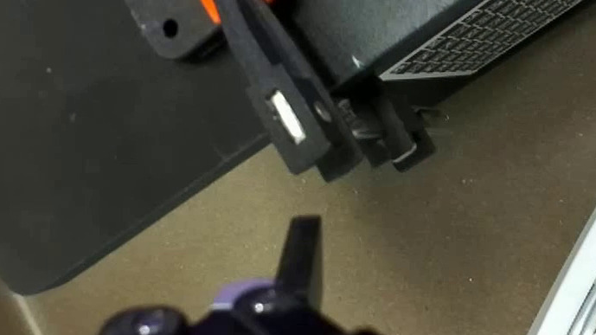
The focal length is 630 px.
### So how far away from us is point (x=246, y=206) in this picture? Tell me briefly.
In this image, the depth of point (x=246, y=206) is roughly 108 centimetres.

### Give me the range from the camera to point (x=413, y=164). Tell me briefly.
Seen from the camera, point (x=413, y=164) lies at a depth of 30 centimetres.

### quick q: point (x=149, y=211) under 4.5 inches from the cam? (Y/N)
N

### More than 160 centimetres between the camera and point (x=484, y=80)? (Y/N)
N

